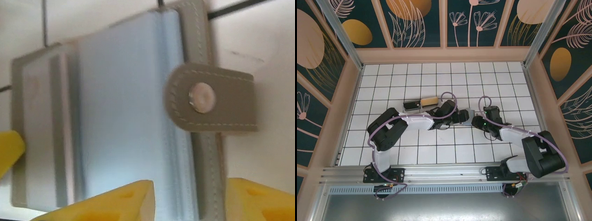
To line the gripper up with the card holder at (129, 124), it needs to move 3cm left.
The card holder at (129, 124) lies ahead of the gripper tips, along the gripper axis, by 4cm.
